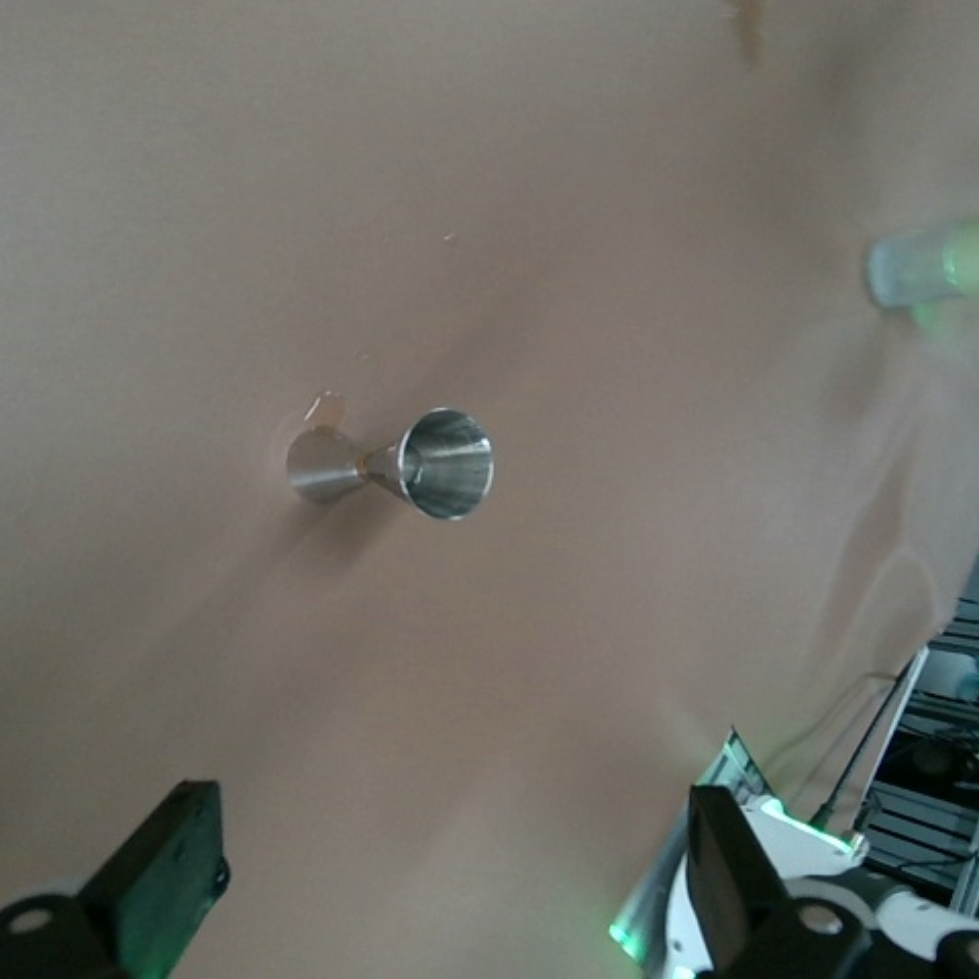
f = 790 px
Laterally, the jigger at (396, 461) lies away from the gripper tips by 41 millimeters left.
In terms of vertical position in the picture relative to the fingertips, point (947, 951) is further down.
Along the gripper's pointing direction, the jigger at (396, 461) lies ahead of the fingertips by 201 millimeters.
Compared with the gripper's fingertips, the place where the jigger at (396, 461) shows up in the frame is higher.
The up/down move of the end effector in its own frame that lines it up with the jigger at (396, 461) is 61 millimeters up.
